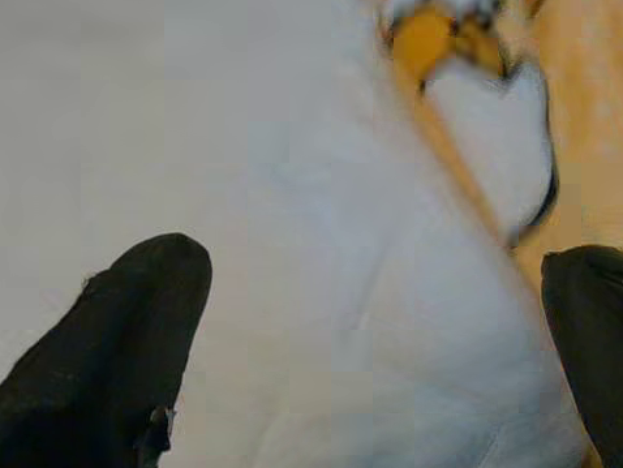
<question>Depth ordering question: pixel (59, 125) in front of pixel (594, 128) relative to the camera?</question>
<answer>no</answer>
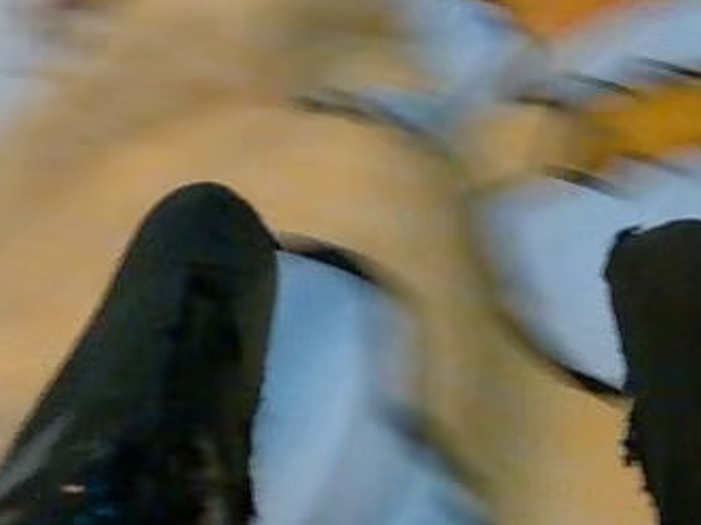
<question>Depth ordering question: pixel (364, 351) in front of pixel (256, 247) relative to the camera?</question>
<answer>no</answer>
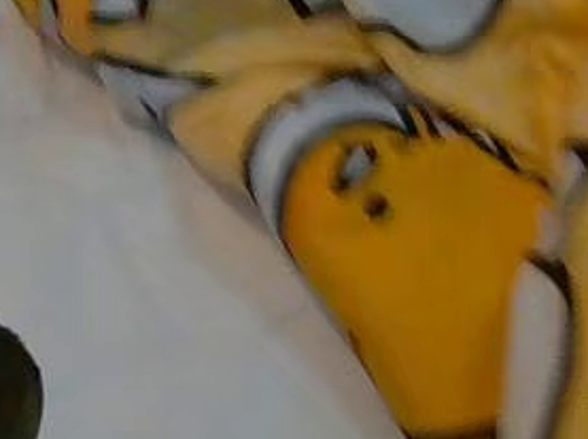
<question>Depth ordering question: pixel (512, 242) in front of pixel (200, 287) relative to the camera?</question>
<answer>yes</answer>
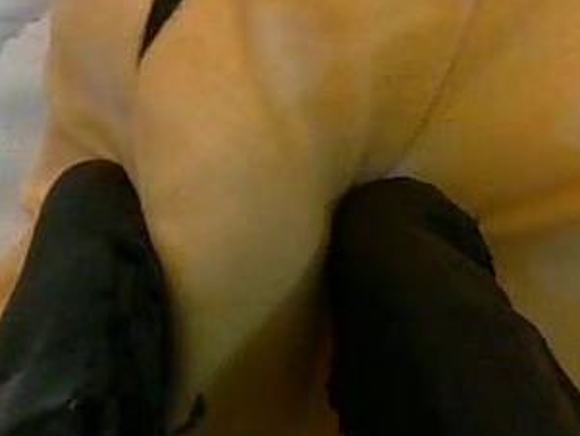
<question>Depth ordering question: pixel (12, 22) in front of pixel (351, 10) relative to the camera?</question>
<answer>no</answer>
